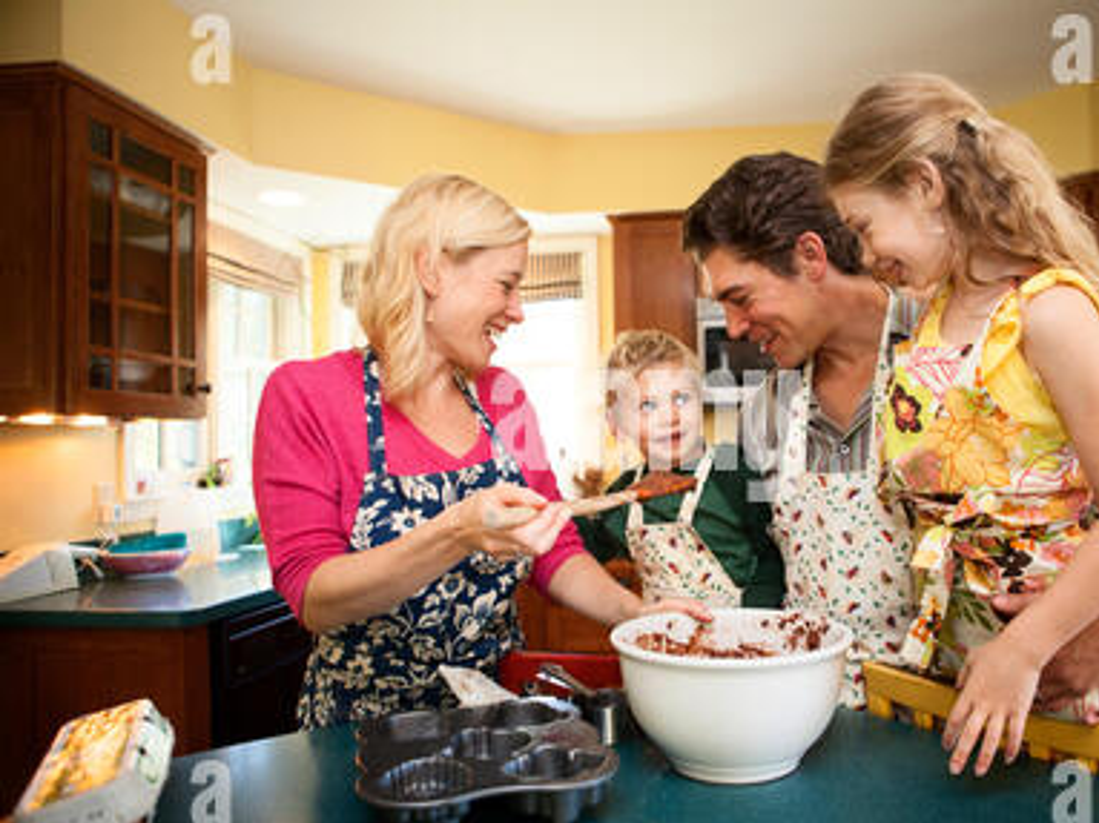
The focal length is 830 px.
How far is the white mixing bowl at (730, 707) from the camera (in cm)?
79.3
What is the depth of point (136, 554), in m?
2.68
